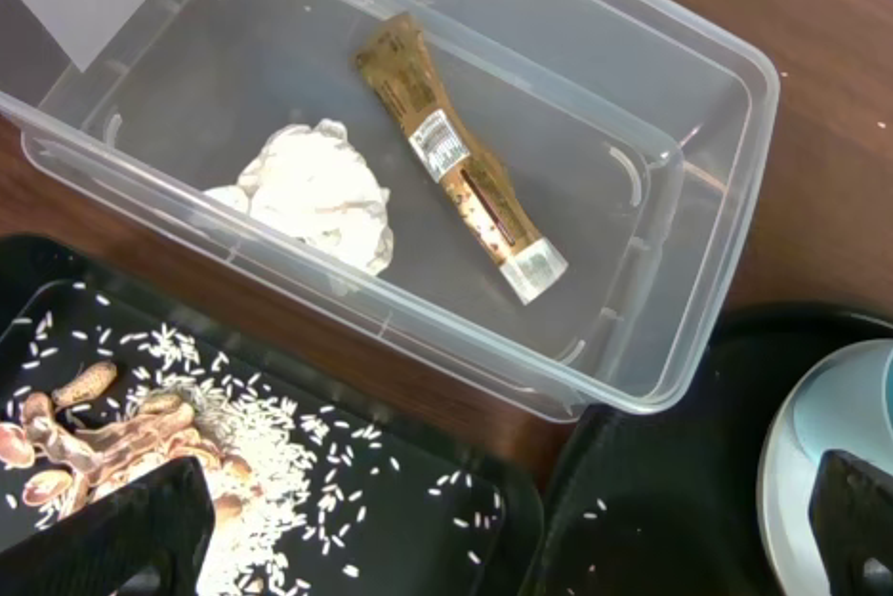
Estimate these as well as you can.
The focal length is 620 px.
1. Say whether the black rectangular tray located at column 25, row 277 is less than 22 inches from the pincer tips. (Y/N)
Y.
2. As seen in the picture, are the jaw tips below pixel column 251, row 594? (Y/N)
N.
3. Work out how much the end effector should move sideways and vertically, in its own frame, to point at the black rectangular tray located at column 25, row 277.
8.9 inches to the left, 2.2 inches down.
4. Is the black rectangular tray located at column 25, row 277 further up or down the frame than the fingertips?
Up.
